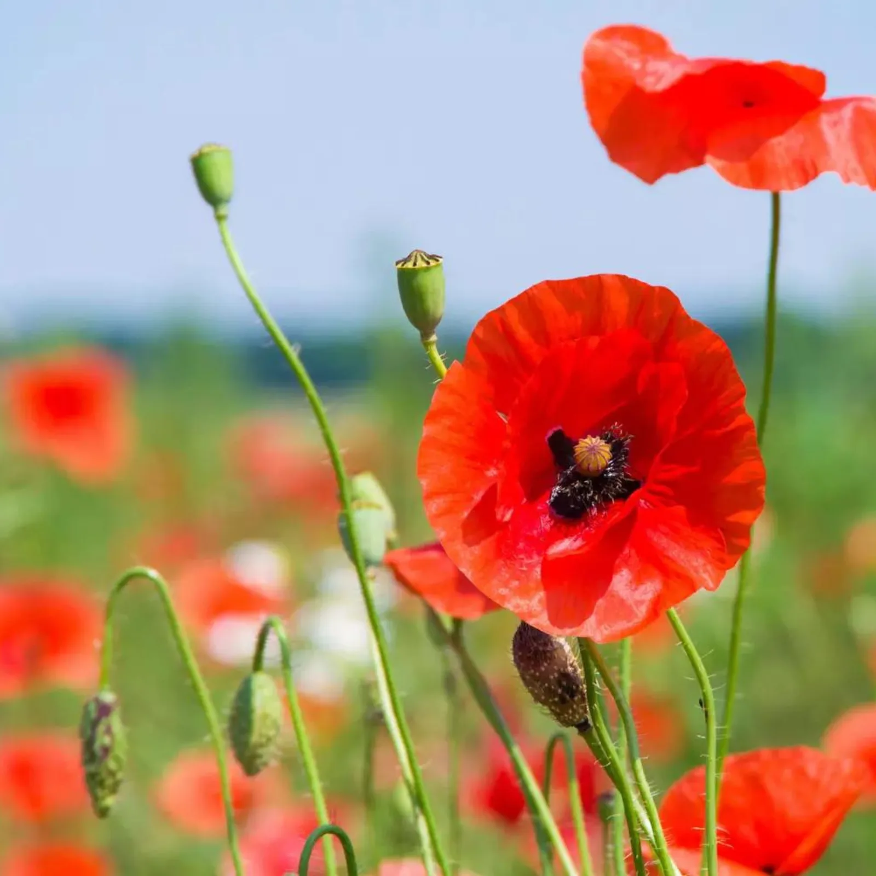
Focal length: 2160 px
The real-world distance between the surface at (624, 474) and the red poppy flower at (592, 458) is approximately 1.5 cm.
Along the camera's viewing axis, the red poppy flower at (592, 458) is 39.5 cm out.
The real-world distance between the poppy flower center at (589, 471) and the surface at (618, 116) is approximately 7.6 cm.
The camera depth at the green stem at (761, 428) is 44.2 cm.
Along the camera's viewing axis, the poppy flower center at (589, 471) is 39.6 cm out.
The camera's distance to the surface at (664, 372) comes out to 39.3 cm.
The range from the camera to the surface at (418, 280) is 40.3 cm.
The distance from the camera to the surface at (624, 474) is 40.8 cm.
